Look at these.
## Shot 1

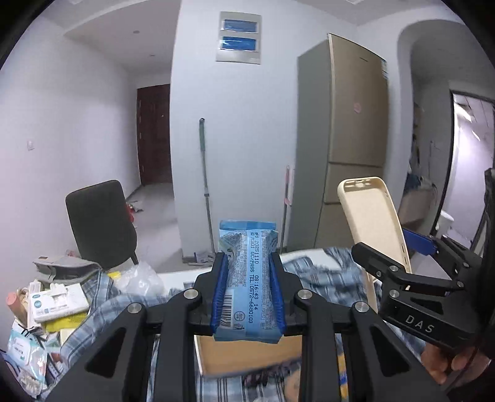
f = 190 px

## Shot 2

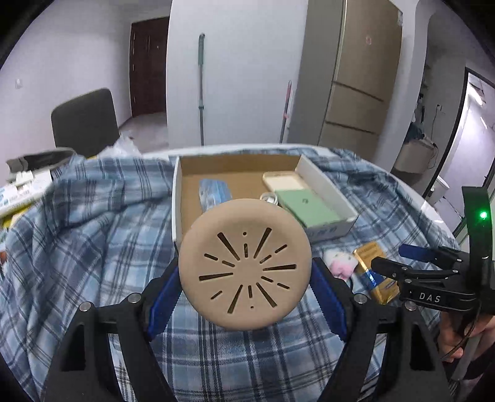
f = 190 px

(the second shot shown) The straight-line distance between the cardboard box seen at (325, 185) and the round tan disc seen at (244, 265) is 255 millimetres.
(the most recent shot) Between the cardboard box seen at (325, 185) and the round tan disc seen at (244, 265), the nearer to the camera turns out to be the round tan disc.
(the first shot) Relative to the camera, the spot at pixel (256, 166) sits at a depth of 1406 millimetres.
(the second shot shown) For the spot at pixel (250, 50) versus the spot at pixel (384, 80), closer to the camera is the spot at pixel (384, 80).
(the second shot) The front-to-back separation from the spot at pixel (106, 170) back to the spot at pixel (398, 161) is 1148 millimetres.
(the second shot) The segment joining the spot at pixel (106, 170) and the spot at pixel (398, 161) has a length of 2074 millimetres.
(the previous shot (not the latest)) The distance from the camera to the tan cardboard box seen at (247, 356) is 278 millimetres.
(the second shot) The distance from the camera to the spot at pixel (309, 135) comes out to 1149 millimetres.
